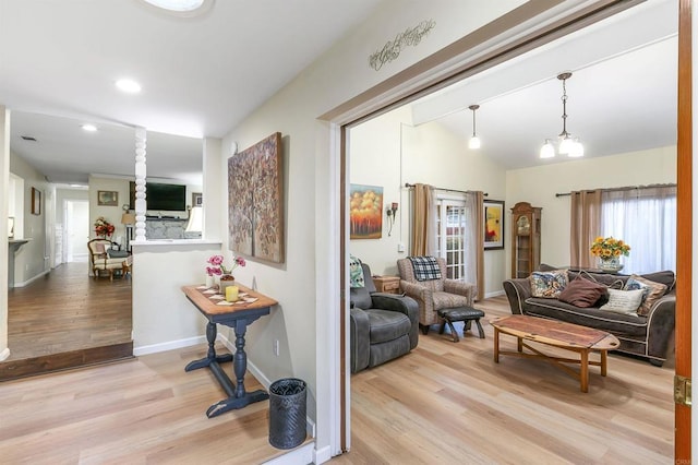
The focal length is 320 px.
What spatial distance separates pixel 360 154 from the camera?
14.9ft

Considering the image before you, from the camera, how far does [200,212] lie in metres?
3.82

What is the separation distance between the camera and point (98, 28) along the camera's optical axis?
66.4 inches

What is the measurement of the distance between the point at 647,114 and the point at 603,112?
48 centimetres

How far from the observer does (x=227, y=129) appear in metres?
3.42

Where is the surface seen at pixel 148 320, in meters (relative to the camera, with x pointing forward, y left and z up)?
(3.38, 2.10, -0.92)

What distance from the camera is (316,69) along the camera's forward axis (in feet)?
6.46

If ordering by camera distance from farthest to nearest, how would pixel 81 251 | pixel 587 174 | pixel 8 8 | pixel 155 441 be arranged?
1. pixel 81 251
2. pixel 587 174
3. pixel 155 441
4. pixel 8 8

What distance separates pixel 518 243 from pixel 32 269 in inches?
376

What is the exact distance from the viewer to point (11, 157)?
5.06m

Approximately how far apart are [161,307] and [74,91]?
213cm

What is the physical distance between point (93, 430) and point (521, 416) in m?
2.94

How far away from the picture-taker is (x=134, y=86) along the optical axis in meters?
2.39

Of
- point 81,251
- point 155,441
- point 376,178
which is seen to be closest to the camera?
point 155,441

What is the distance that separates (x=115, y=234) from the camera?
24.9 ft

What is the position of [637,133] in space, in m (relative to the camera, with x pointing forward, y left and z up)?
(4.64, -4.14, 1.42)

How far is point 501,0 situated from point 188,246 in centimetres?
354

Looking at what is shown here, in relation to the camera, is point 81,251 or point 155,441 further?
point 81,251

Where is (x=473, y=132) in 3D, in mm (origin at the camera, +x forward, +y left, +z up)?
(5176, -2003, 1600)

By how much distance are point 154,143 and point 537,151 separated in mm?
6209

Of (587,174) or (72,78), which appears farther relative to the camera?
(587,174)

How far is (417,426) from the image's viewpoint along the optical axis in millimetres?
2260

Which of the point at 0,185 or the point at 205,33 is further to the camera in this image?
the point at 0,185
